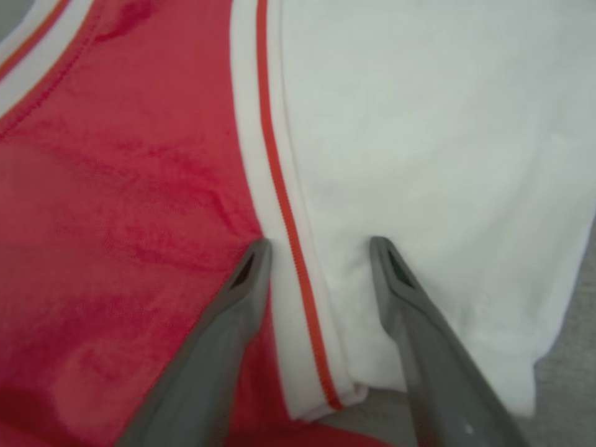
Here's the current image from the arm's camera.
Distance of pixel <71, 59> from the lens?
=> ~5.5 in
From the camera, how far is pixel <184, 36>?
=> ~5.2 in
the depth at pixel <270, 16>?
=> ~4.9 in
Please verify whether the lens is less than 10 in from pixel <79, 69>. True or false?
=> true
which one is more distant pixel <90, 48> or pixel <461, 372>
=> pixel <90, 48>
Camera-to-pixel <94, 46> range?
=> ~5.5 in
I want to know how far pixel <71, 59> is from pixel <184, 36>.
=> ~2.2 in
